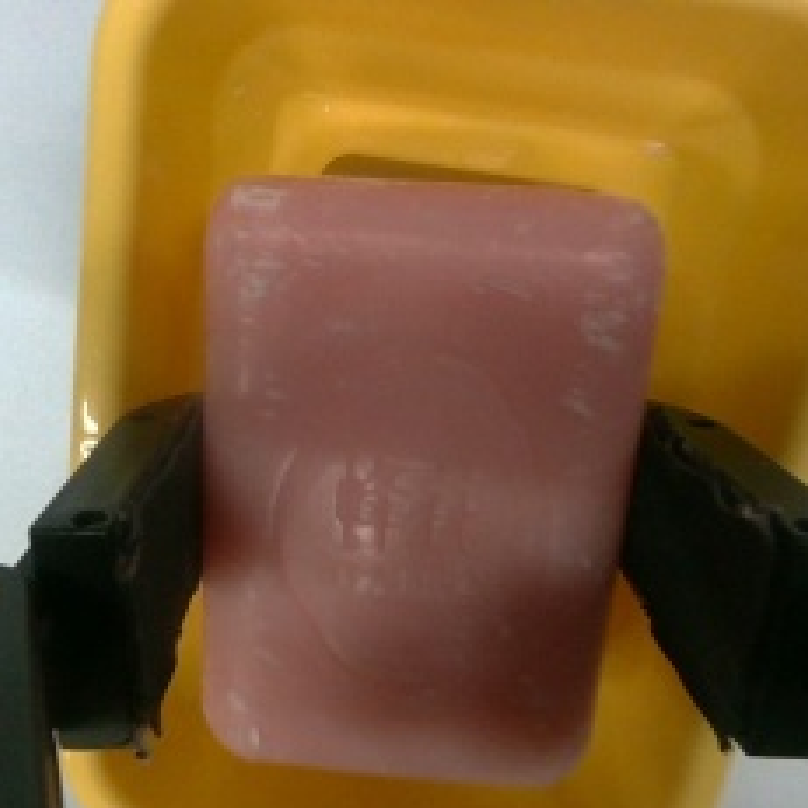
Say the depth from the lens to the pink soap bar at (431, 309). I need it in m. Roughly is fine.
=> 0.07 m.
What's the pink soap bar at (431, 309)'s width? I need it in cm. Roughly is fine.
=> 4 cm.
